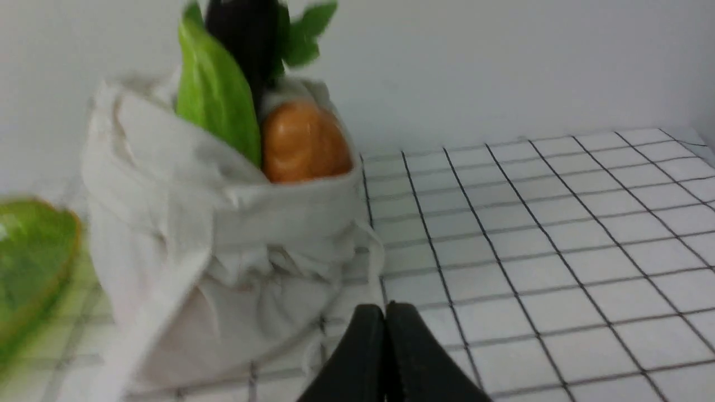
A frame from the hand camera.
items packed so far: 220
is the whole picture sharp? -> no, it's soft overall and the left side is especially blurry.
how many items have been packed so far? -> 220 items have been packed so far.
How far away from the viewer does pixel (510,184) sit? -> 19.5 inches
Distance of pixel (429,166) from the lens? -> 21.4 inches
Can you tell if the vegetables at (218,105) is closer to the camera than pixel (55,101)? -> yes
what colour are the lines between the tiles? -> black
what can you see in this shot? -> a whitish cloth bag with produce-like items in it, a green thing at the left edge, a tiled surface, a plain wall and a dark gripper tip.
